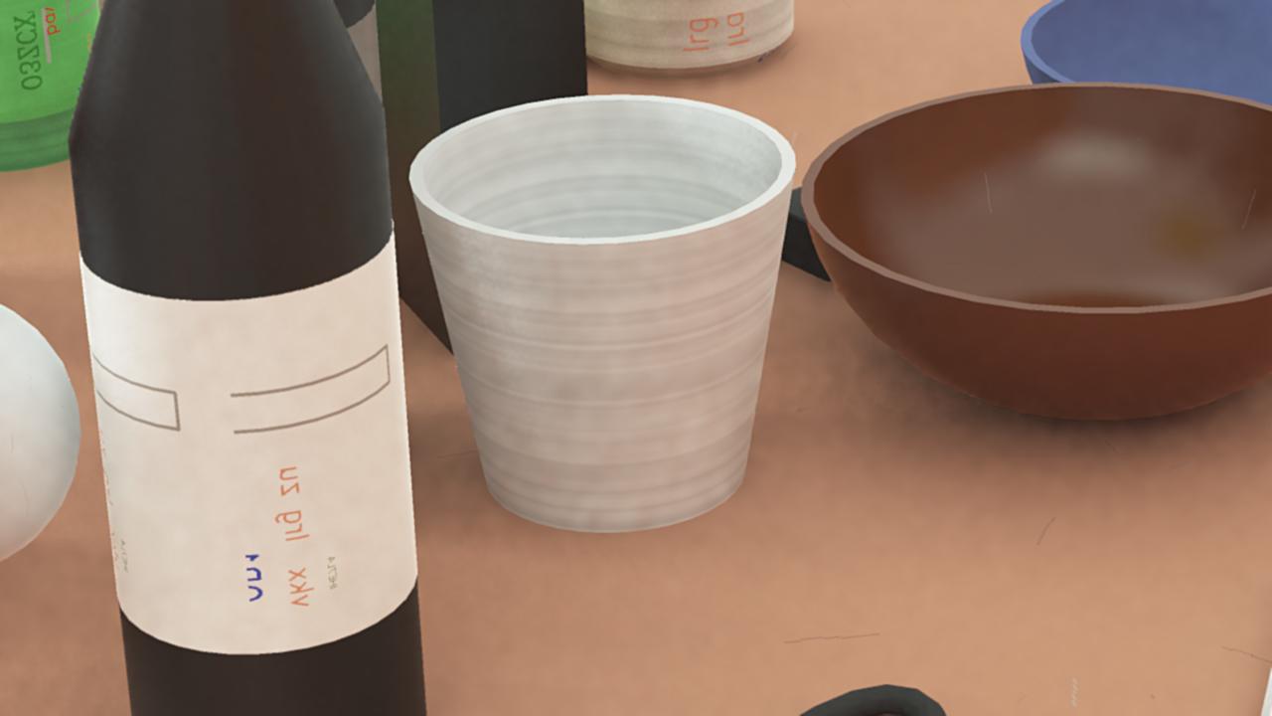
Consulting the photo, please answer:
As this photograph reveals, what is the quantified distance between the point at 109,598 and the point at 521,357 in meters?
0.106

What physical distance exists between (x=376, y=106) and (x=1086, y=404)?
227mm

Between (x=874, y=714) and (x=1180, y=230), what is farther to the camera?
(x=1180, y=230)

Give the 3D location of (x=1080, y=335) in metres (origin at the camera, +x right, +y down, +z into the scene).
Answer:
(0.100, -0.005, 0.817)

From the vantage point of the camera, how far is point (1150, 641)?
773 mm

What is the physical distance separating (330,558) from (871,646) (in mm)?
136

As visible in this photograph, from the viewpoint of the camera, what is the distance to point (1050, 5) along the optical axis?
102.1 cm

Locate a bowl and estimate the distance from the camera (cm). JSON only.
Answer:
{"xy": [1059, 238], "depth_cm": 93.5}

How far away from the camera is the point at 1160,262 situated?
0.928 m

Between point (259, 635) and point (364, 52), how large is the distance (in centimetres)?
16.2

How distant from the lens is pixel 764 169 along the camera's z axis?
83.5 cm

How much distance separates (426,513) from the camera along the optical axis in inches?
32.99

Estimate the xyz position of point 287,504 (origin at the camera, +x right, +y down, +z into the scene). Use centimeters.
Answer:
(-6.6, 2.8, 69.0)

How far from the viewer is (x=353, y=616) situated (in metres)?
0.707

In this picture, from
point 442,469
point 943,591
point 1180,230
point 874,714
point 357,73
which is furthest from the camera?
point 1180,230

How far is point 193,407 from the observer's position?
680 mm

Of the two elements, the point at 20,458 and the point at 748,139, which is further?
the point at 748,139

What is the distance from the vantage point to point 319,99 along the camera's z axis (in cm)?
66.7
